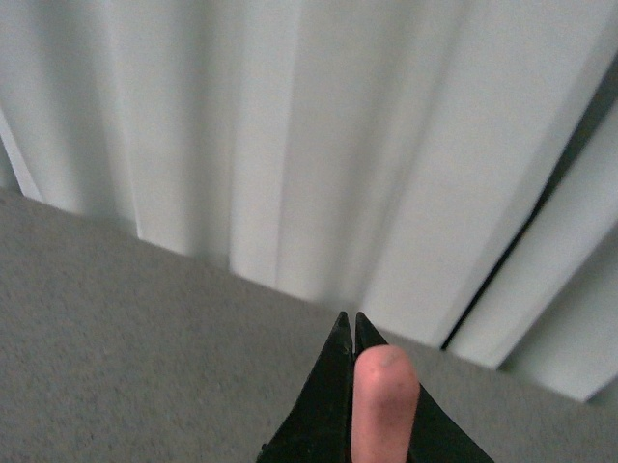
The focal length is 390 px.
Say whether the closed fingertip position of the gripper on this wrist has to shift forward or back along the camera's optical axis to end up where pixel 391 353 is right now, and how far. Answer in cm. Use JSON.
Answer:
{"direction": "back", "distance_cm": 2.5}

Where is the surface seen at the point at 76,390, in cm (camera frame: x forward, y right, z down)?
(37.8, -23.1, 15.3)

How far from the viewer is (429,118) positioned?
0.34 meters

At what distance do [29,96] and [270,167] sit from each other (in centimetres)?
32.5

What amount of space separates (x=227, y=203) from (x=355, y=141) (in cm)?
21.3

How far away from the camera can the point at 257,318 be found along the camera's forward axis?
48.2 cm

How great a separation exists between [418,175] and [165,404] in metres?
0.34

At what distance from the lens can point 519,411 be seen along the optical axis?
1.448 ft

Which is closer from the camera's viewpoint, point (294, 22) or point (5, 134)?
point (294, 22)

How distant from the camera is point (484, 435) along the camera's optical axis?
0.41 m

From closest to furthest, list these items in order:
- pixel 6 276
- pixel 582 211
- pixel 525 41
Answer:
pixel 525 41 < pixel 582 211 < pixel 6 276

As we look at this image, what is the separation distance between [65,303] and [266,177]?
286 millimetres

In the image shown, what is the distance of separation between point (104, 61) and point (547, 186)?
1.646 feet

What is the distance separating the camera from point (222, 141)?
0.46 meters

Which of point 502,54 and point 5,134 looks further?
point 5,134

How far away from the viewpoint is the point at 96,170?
55.7 cm

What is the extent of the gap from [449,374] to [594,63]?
35.1 cm

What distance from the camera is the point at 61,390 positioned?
376mm

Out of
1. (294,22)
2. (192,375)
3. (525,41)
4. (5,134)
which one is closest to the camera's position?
(525,41)

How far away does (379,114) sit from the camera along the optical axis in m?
0.36

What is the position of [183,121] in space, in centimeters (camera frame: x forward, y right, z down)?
(42.9, -14.1, -12.9)

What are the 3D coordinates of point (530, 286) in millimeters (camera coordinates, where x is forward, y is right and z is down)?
(398, 230, 53)

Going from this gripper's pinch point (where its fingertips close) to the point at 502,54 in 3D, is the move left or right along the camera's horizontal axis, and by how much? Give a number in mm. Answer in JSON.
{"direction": "right", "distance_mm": 136}

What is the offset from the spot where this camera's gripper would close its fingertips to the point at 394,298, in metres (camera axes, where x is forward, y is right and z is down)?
(0.370, 0.096, 0.054)

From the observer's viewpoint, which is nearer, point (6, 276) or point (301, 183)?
point (301, 183)

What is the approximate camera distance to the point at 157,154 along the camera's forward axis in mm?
456

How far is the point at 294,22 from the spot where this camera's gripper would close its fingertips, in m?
0.29
